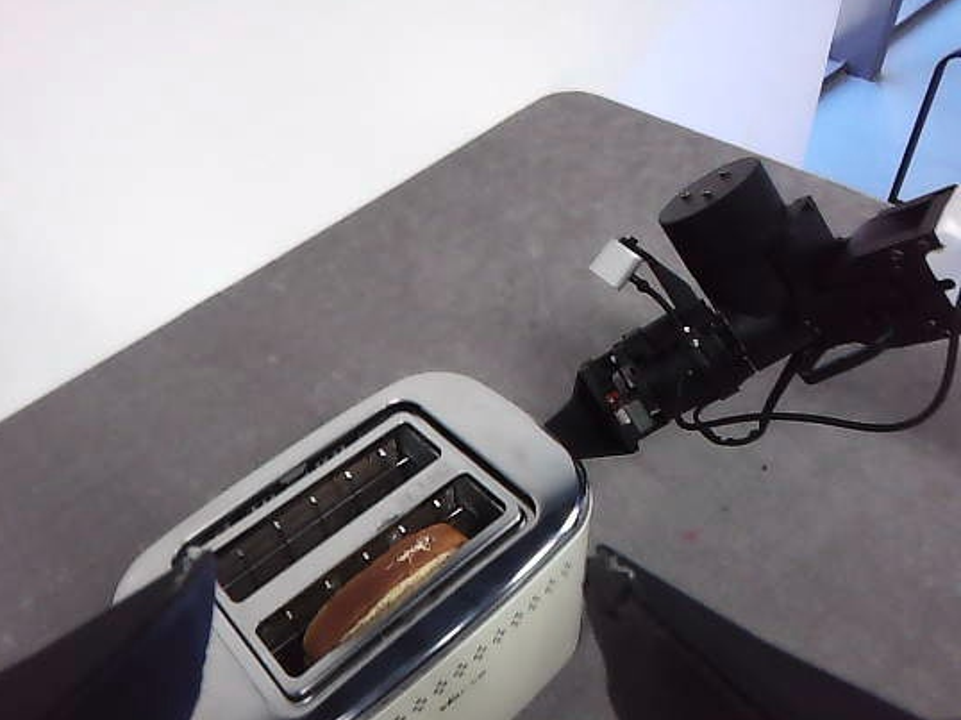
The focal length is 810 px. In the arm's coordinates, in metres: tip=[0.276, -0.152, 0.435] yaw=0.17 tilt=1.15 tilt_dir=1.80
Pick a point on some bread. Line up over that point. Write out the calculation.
Bread: at (386, 581)
Going straight down, the gripper lands: below the image
Offset right in the image ≈ -0.043 m
Offset up in the image ≈ 0.159 m
Image right, in the arm's axes = (cos(yaw), sin(yaw)) = (cos(0.17), sin(0.17)) = (0.986, 0.169)
Image up, in the arm's axes = (-sin(yaw), cos(yaw)) = (-0.169, 0.986)
Move = offset right × image right + offset up × image up = -0.043 × (0.986, 0.169) + 0.159 × (-0.169, 0.986) = (-0.069, 0.150) m
New position = tip + move = (0.276, -0.152) + (-0.069, 0.150) = (0.207, -0.002) m
Distance to move = √((-0.069)² + 0.150²) = 0.165 m
Lined up to begin with (within 0.02 m)? 0.165 ≥ 0.02, so no
